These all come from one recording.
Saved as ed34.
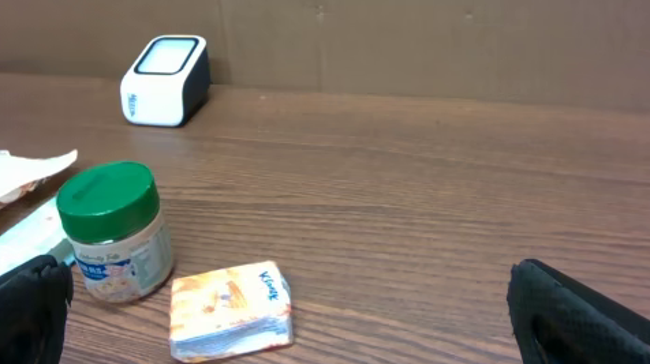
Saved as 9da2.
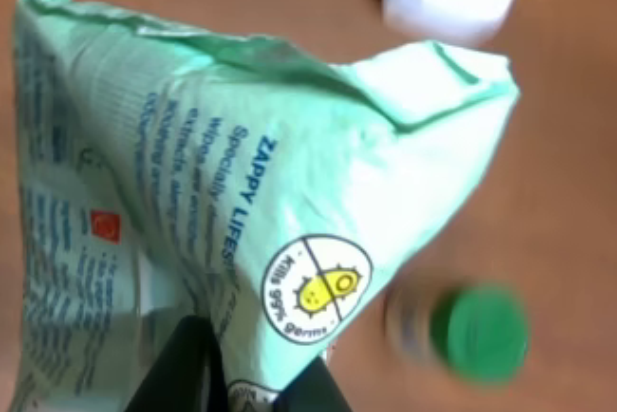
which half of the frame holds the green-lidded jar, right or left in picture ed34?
left
